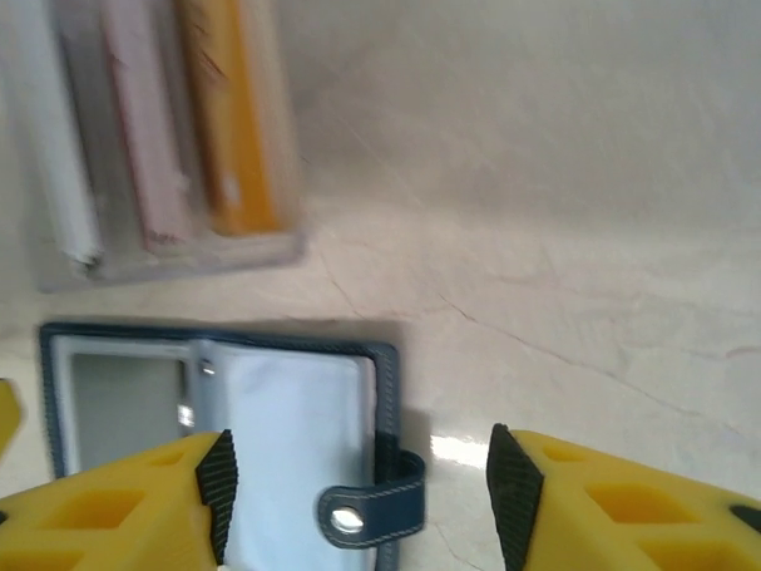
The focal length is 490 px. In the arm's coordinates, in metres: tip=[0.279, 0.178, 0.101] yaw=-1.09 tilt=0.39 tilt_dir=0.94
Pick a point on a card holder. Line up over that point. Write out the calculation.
Card holder: at (330, 492)
Where the gripper would land: (406, 339)
Gap right in the image ≈ -0.022 m
Gap up in the image ≈ -0.045 m
Image right, in the arm's axes = (cos(yaw), sin(yaw)) = (cos(-1.09), sin(-1.09)) = (0.462, -0.887)
Image up, in the arm's axes = (-sin(yaw), cos(yaw)) = (0.887, 0.462)
Move = gap right × image right + gap up × image up = -0.022 × (0.462, -0.887) + (-0.045) × (0.887, 0.462) = (-0.050, -0.001) m
Goal = tip + move = (0.279, 0.178) + (-0.050, -0.001) = (0.229, 0.177) m
Distance to move = √((-0.050)² + (-0.001)²) = 0.050 m
Already lined up (within 0.02 m)? 0.050 ≥ 0.02, so no
